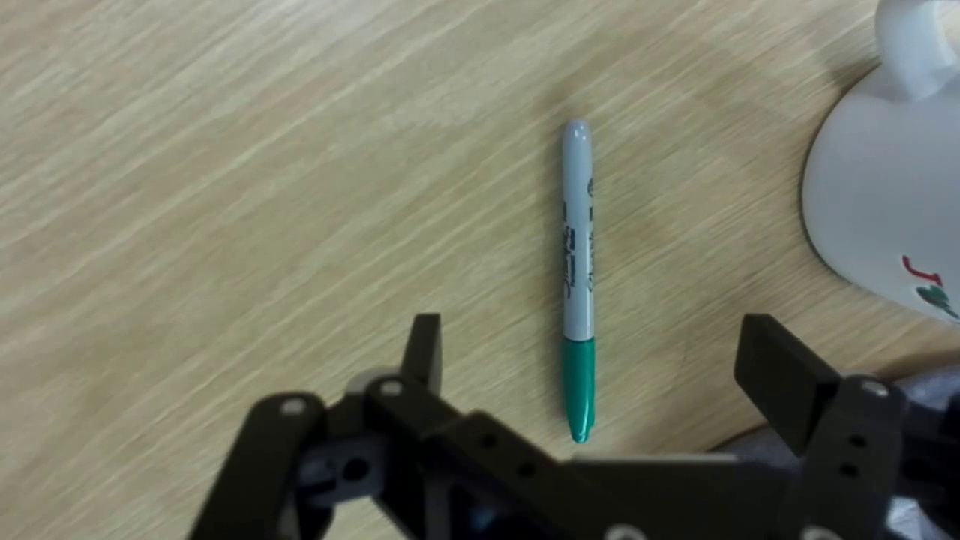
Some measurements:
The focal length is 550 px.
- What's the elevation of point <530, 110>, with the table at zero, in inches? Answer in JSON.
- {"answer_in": 0.0}
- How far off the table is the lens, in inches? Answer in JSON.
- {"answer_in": 8.1}
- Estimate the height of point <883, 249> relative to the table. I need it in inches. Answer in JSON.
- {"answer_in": 1.5}
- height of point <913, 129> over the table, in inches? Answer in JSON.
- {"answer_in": 1.6}
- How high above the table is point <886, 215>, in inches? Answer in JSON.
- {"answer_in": 1.6}
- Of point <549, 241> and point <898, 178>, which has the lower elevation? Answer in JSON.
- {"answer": "point <549, 241>"}
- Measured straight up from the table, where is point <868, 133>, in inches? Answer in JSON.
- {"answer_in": 1.0}
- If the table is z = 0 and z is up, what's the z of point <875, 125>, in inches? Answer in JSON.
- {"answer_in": 1.1}
